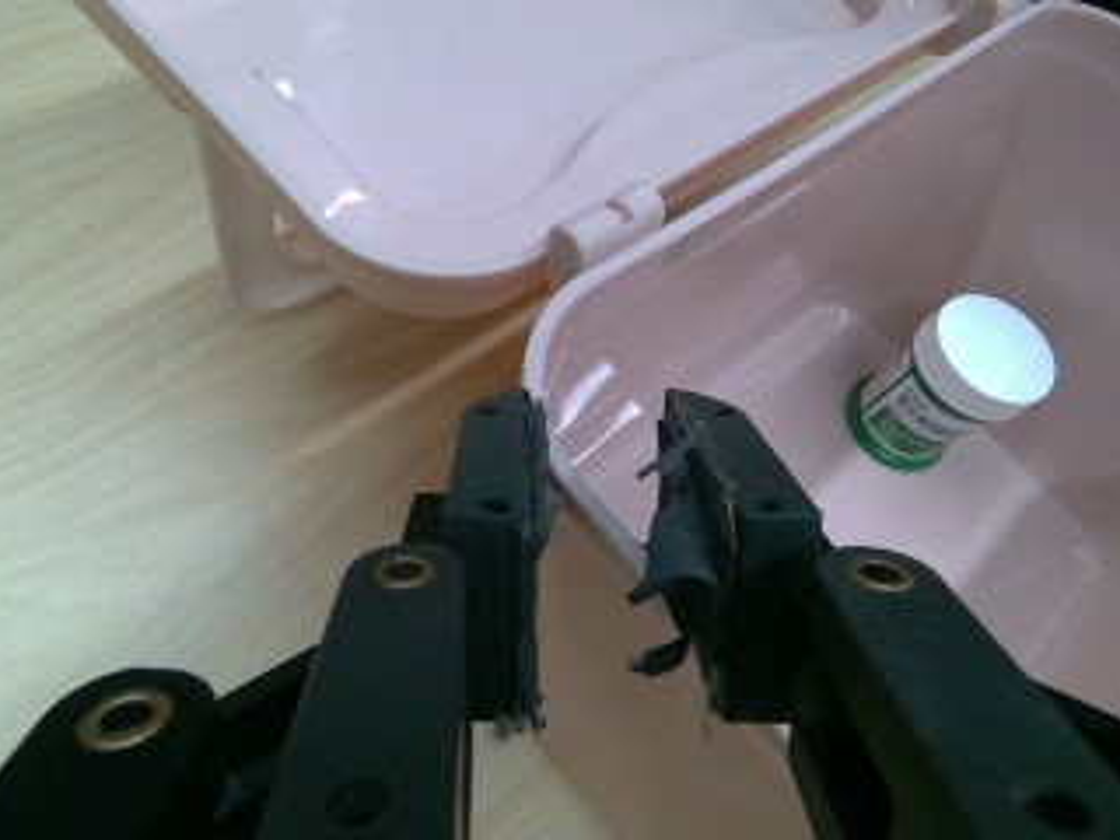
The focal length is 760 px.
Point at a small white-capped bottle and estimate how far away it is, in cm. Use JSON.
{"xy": [974, 369], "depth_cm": 23.1}
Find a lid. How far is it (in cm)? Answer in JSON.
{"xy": [428, 124], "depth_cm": 18.4}
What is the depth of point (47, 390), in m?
0.22
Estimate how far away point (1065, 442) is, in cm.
26.9
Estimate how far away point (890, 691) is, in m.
0.06
